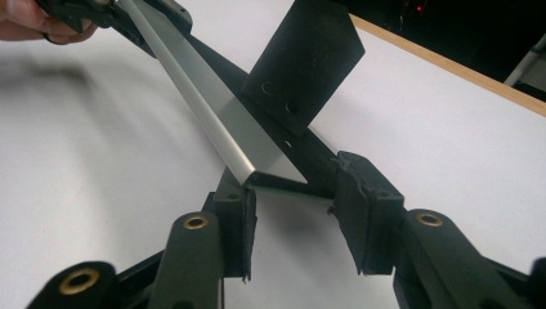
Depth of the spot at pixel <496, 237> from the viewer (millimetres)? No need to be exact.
195 mm
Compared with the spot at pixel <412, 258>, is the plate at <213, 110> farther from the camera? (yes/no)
Yes
